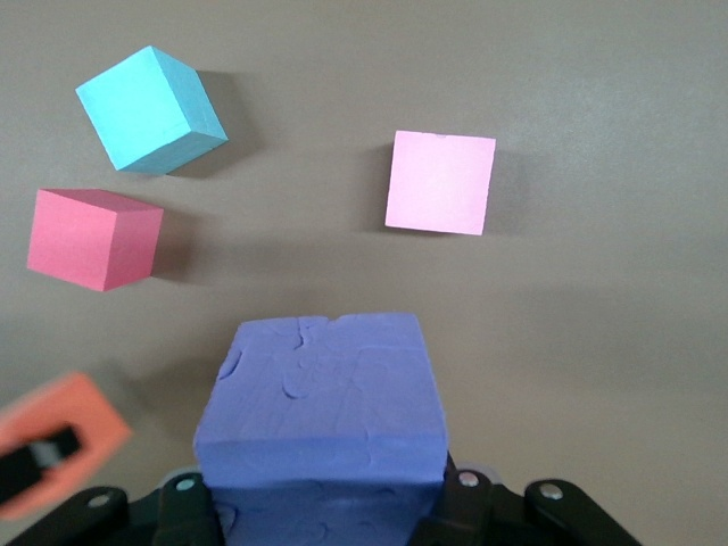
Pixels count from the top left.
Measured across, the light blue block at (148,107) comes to 8.1cm.
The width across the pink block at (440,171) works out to 6.1cm.
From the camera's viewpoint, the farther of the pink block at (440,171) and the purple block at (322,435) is the pink block.
